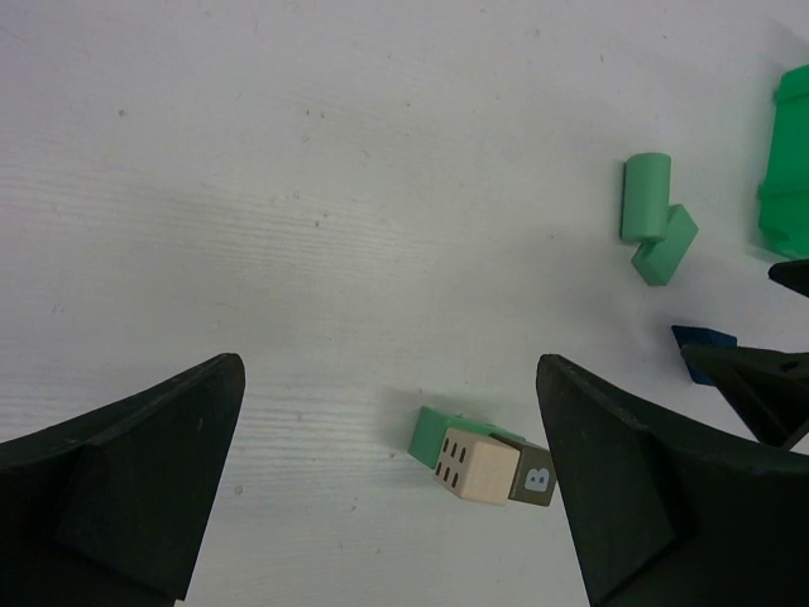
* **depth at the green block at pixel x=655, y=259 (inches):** 14.1
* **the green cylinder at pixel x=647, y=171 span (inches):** 2.5
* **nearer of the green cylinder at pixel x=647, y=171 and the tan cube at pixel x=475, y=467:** tan cube
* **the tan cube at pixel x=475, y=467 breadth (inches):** 1.5
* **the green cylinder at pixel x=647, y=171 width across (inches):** 1.2
